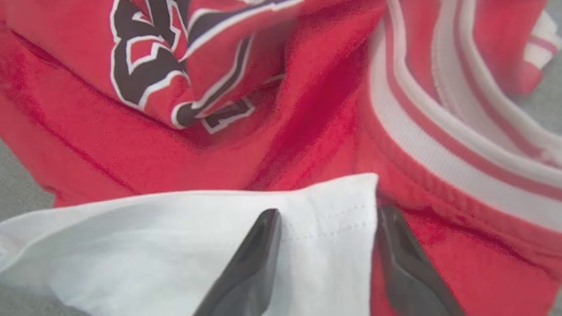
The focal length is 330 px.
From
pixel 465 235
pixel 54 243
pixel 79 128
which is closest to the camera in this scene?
pixel 465 235

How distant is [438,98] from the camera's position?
3.66 inches

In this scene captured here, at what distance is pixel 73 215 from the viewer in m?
0.12

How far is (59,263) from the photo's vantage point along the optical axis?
0.12 meters

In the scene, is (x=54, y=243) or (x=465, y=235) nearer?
(x=465, y=235)

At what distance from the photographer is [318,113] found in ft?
0.40

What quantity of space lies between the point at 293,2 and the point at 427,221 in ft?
0.26

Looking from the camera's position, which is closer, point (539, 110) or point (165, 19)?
point (539, 110)

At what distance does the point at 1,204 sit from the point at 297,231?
149 millimetres

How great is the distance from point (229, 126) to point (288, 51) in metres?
0.04

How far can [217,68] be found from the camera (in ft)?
0.33

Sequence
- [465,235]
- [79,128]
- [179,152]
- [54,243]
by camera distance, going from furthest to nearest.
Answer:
[79,128]
[179,152]
[54,243]
[465,235]

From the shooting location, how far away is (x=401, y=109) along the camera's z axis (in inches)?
3.88

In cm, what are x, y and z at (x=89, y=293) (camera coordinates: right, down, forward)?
(-6.8, 4.9, 12.6)

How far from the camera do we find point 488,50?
0.303 feet

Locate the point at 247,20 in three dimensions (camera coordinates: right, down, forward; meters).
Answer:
(-0.009, -0.039, 0.095)

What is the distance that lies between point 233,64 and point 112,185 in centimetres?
8.5

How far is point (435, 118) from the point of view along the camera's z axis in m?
0.09

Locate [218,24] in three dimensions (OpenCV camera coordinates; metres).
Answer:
(-0.017, -0.038, 0.096)

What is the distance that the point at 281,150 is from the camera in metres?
0.12

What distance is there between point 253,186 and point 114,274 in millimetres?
58

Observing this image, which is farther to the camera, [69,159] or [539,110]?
[69,159]

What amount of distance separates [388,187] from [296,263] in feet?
0.12
